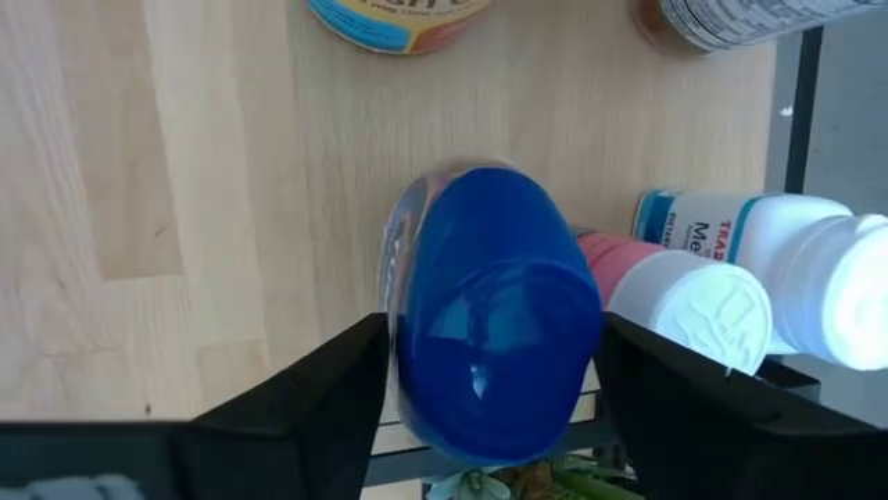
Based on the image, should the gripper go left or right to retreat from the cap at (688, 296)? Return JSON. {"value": "left"}
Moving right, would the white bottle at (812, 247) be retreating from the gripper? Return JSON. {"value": true}
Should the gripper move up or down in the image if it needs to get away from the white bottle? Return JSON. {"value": "down"}
